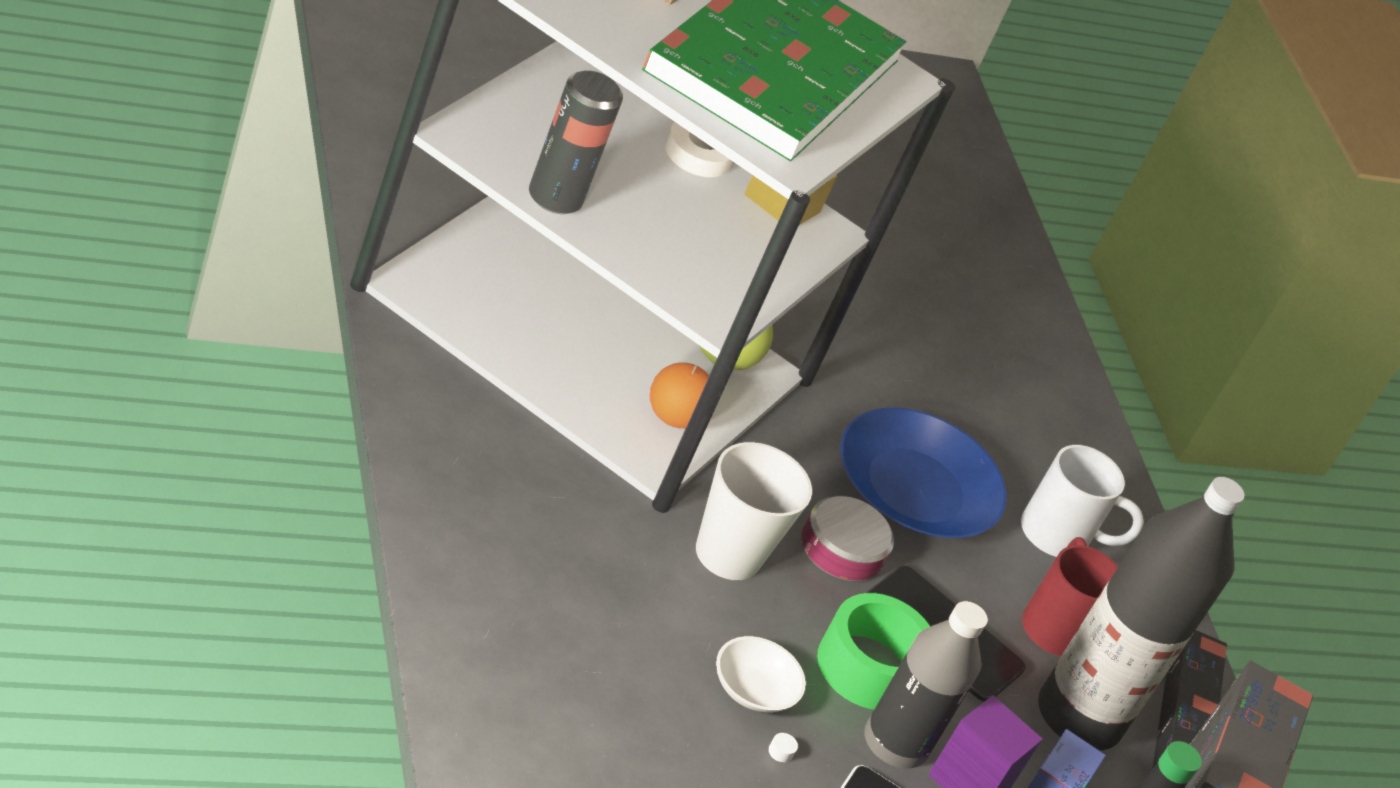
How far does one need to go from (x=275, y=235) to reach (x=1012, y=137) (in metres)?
1.49

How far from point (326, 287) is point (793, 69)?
112.7 cm

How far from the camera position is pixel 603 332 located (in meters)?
2.59

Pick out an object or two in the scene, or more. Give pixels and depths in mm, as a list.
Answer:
- bottle [1143, 618]: 2284 mm
- cap [783, 747]: 2259 mm

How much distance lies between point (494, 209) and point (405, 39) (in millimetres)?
290

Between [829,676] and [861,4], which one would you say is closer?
[829,676]

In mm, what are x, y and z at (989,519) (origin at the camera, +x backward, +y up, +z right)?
(-2553, -124, 286)

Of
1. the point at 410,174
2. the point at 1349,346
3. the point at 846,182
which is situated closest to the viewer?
the point at 410,174

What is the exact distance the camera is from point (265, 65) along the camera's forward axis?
2993mm

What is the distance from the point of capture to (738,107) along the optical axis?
2.23m

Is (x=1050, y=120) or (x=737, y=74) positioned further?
(x=1050, y=120)

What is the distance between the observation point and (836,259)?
2.47m

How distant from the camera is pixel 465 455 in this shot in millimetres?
2412

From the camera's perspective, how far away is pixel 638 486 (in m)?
2.45

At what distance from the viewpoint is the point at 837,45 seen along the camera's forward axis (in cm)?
234.1

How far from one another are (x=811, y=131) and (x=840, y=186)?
0.68 m

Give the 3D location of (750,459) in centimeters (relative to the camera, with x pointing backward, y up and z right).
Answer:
(-240.1, -6.1, 4.7)

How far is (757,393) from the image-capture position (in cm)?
259.6
